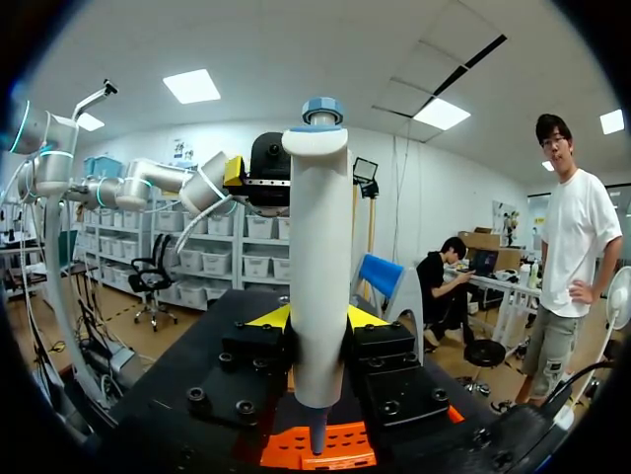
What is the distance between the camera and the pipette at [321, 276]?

7.6 centimeters

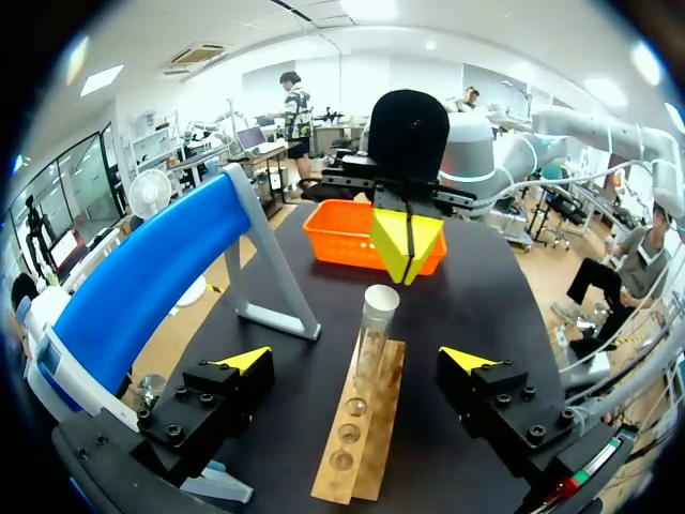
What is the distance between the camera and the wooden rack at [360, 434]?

17.6 centimeters

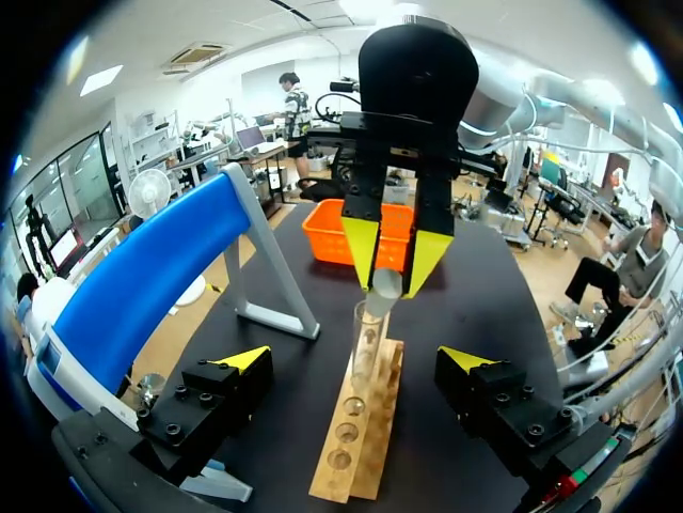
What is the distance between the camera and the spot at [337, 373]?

31.0 centimeters

